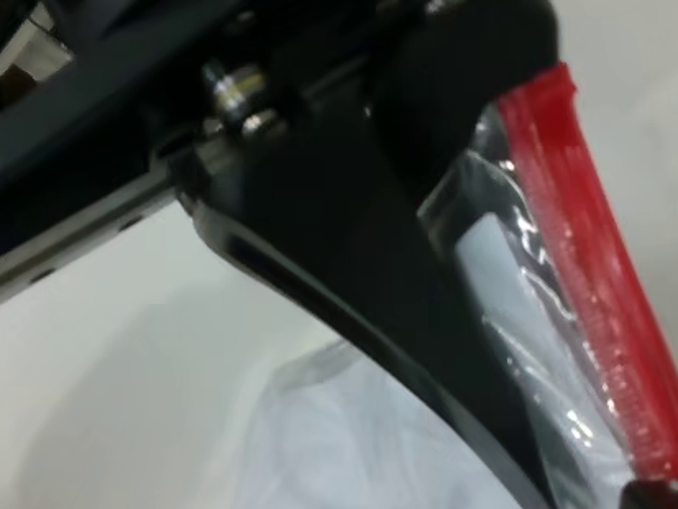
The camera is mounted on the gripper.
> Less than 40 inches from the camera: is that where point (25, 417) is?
yep
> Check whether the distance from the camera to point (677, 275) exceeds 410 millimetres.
nope
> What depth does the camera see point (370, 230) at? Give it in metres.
Looks like 0.141 metres.
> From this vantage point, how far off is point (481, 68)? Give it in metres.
Around 0.147 metres.
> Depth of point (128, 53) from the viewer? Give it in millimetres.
132 millimetres, roughly.
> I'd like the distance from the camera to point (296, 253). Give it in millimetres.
Depth: 139 millimetres.
